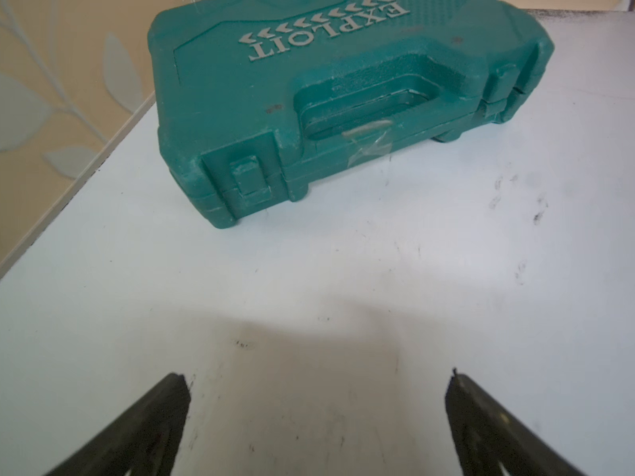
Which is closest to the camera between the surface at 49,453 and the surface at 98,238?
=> The surface at 49,453
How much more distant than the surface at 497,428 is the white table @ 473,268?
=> Approx. 8.0 cm
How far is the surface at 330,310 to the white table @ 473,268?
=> Approx. 8.3 cm
